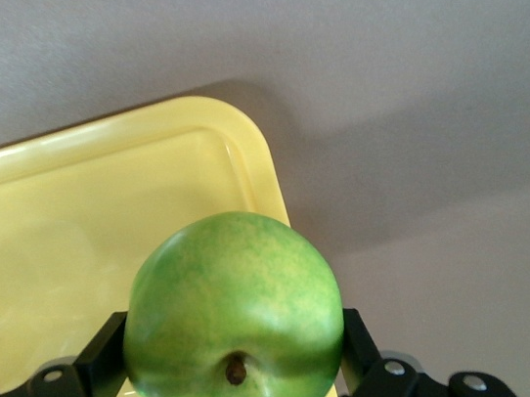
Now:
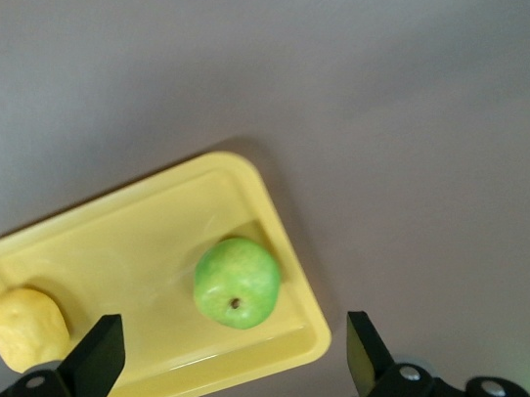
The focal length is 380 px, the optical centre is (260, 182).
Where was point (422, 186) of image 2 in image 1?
[511, 203]
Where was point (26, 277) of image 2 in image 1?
out of view
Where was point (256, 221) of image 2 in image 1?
hidden
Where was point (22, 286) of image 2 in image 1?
out of view
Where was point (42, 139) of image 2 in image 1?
out of view
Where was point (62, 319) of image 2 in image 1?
out of view
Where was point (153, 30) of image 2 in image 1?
out of view
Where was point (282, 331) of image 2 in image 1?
hidden
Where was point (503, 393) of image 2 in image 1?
on the gripper
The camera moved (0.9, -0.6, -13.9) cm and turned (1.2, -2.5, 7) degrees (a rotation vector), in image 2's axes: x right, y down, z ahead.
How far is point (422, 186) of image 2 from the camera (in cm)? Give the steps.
Same point in image 1: (511, 203)
Lens distortion: small
With the camera's turn undone = (511, 203) rotated by (-1.2, 2.5, -7) degrees = (537, 179)
Parallax in x = 537 - 422 = 115 px
Pixels from centre = 537 - 260 = 277 px
Depth = (focal length · move right - pixels from centre · move ahead) / parallax = (380 · 0.9 - 277 · (-13.9)) / 115 = (342 - (-3850.3)) / 115 = 4192.3 / 115 = 36.5 cm
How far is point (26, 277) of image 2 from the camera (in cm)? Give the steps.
Same point in image 1: out of view, so can't triangulate
Depth by eye ≈ 39.9 cm
